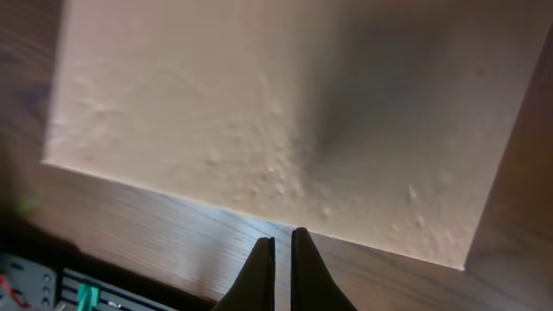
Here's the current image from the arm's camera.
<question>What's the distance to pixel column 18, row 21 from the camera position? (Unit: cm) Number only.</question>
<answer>24.4</answer>
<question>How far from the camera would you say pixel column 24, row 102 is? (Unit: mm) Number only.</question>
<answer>270</answer>
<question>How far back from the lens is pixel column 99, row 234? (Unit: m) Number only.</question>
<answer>0.316</answer>
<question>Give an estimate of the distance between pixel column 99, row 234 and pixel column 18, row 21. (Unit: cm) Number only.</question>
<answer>22.2</answer>
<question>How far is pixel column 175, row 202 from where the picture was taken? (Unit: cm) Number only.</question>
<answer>28.8</answer>
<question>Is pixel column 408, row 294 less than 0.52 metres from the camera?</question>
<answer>yes</answer>
